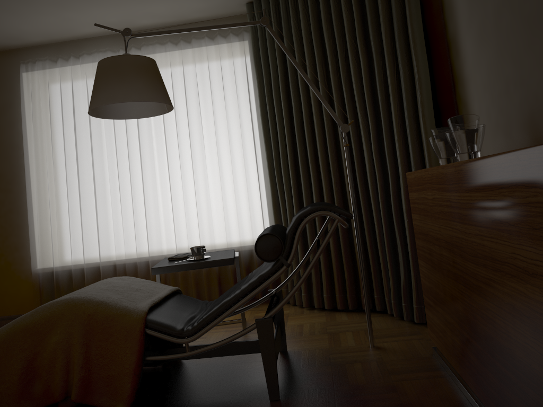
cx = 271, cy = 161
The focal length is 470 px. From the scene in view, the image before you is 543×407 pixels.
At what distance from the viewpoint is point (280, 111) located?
367cm

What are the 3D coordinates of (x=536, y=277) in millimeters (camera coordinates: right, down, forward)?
(603, 264, 1064)

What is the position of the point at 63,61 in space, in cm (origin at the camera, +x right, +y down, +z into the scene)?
(-184, -89, 415)

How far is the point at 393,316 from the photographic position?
9.97 ft

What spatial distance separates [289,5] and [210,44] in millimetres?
827

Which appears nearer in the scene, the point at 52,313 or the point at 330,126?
the point at 52,313

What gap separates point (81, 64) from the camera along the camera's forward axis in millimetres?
4113

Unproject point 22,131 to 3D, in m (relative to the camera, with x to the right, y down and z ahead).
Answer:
(-2.19, -0.27, 4.13)

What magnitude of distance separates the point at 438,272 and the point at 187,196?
245cm

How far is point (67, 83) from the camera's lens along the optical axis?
4142mm

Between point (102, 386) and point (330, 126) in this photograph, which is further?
point (330, 126)

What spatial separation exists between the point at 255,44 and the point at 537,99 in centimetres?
244

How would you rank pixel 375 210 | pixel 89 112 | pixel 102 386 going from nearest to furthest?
pixel 102 386, pixel 89 112, pixel 375 210

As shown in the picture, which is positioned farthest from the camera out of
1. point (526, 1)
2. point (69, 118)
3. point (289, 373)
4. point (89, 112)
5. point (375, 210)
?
point (69, 118)

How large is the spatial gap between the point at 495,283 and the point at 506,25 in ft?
4.03

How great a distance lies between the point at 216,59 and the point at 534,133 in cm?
275

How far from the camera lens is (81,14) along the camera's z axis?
373 centimetres

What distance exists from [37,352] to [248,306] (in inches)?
41.3

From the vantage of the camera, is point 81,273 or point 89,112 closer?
point 89,112

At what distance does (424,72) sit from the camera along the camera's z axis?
2.76m

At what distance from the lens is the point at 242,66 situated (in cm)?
402

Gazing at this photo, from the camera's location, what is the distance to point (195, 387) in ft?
7.31

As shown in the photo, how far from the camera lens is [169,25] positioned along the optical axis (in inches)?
164
